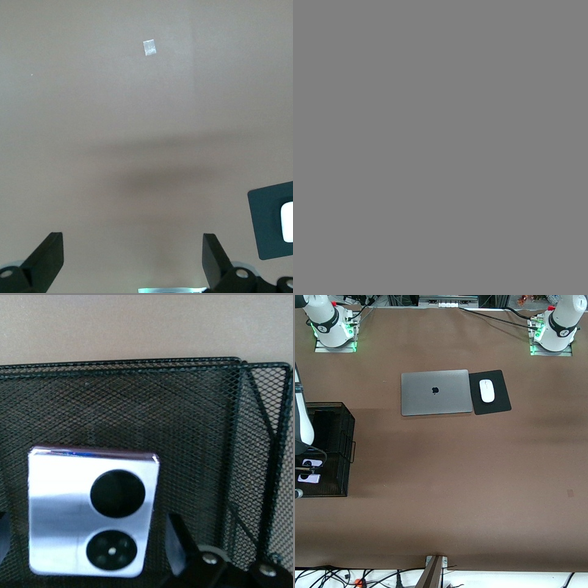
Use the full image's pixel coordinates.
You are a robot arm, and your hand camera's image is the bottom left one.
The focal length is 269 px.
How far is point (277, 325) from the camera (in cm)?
21.2
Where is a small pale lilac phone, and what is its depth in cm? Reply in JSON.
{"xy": [92, 512], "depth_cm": 15.6}
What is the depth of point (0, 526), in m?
0.137
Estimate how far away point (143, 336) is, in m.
0.211
